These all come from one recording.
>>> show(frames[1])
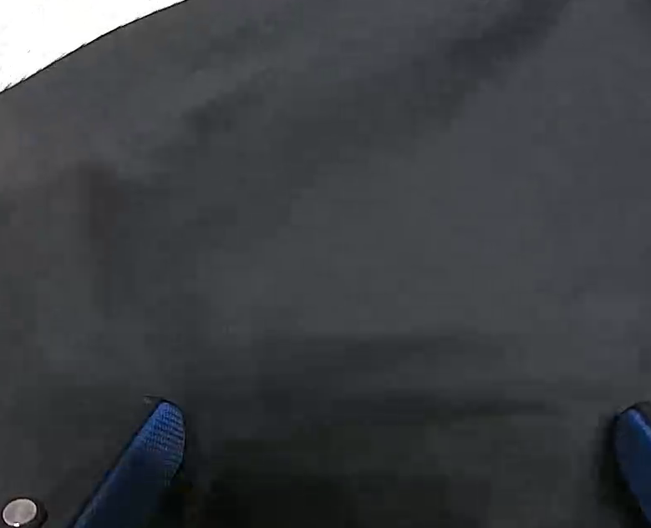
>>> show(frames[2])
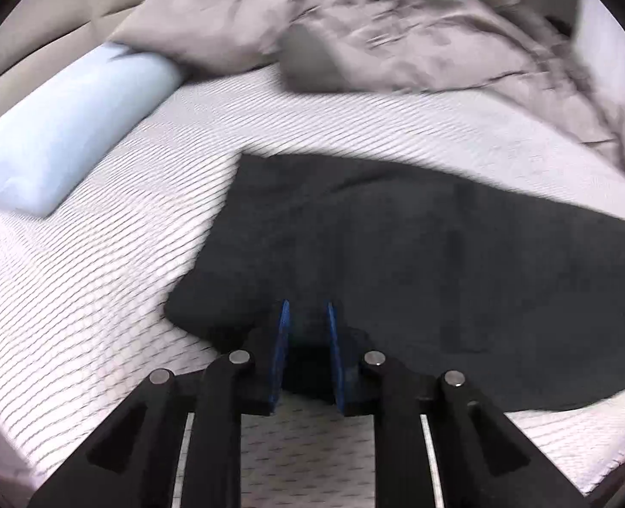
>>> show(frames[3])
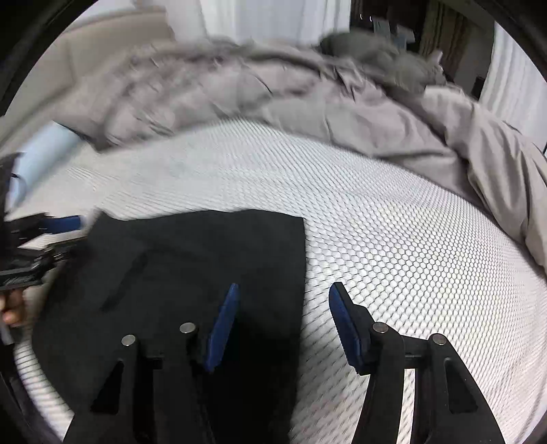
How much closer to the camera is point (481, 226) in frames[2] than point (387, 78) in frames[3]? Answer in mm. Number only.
145

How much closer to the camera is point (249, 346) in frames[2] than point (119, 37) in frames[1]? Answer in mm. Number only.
155

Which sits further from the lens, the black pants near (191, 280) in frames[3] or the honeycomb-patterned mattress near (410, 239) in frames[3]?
honeycomb-patterned mattress

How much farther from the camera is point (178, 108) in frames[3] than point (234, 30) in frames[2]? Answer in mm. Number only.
94

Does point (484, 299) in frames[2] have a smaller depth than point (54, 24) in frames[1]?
yes

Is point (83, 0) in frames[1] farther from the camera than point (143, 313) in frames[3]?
yes

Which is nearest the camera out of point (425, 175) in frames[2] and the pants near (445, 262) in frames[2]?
pants near (445, 262) in frames[2]

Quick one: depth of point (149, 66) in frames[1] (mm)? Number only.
220

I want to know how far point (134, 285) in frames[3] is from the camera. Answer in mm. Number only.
156

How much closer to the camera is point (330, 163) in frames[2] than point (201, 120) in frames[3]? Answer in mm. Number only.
211

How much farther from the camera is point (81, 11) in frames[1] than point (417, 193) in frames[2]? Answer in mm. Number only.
75

